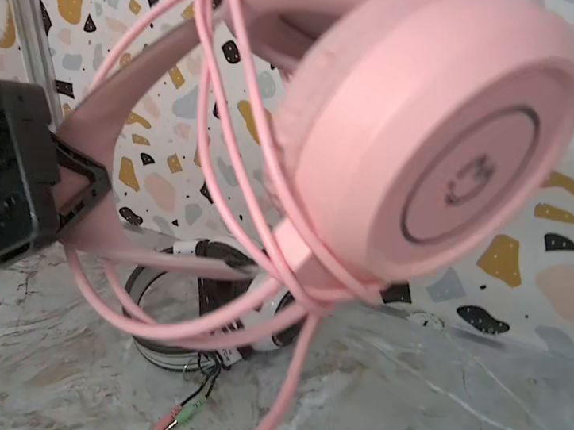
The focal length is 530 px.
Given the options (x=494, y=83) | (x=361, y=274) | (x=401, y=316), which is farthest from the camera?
(x=401, y=316)

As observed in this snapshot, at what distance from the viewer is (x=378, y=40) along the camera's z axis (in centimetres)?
16.6

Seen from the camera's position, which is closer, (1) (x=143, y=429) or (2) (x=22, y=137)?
(2) (x=22, y=137)

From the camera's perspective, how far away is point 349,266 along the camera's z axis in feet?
0.632

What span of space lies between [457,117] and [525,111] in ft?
0.098

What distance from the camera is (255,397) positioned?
21.69 inches

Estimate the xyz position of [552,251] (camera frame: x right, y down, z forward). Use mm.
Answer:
(242, 31, 609)

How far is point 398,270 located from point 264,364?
0.412 m

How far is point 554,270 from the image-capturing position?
0.615 metres

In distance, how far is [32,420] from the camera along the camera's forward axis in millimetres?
505

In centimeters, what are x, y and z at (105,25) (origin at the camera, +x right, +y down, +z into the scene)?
(-25.4, -24.9, 69.9)

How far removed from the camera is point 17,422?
501 millimetres

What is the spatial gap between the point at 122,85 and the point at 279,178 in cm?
13.6

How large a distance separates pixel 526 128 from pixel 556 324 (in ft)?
1.644

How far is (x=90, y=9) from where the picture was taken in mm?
697

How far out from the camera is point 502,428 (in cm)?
54.7

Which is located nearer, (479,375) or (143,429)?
(143,429)
